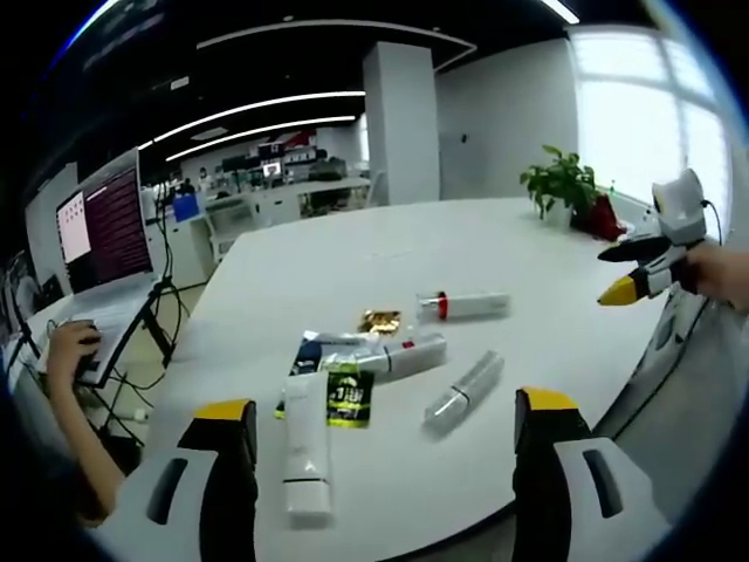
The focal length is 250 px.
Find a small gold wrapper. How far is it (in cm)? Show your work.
Position in the image: (383, 322)
Opposite edges: (361, 321), (399, 323)
Size in the image = √((399 − 361)² + (323 − 321)²) = 38 px
Physical size ≈ 6.4 cm
Distance from the camera = focal length × physical size / size in the image = 250 × 6.4 / 38 = 42.1 cm
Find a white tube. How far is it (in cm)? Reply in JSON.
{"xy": [308, 450], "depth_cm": 19.6}
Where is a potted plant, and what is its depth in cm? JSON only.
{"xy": [563, 186], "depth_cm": 73.4}
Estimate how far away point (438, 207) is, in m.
1.154
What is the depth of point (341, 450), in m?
0.216
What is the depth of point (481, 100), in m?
2.423
